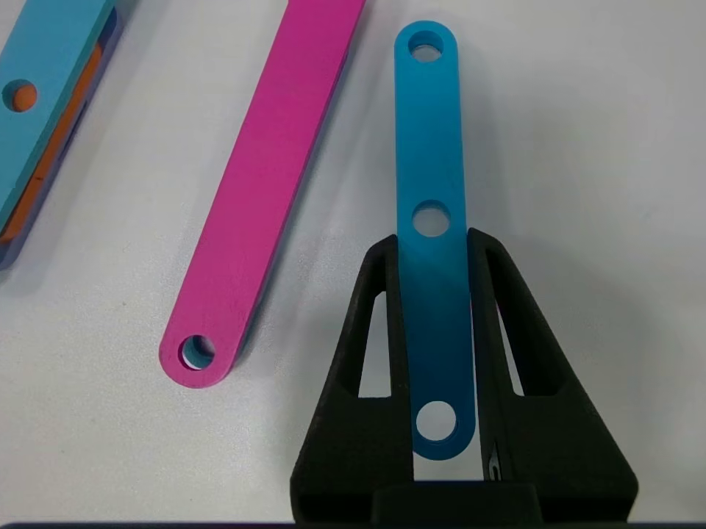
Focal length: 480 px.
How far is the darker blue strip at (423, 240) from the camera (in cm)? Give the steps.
Real size ≈ 1.8 cm
Opposite edges: (398, 242), (466, 238)
Size in pixels = √((466 - 398)² + (242 - 238)²) = 68 px
Depth = focal length · real size / size in pixels = 480 · 1.8 / 68 = 12.7 cm
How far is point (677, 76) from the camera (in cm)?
14.9
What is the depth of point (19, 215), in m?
0.135
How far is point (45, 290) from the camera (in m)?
0.139
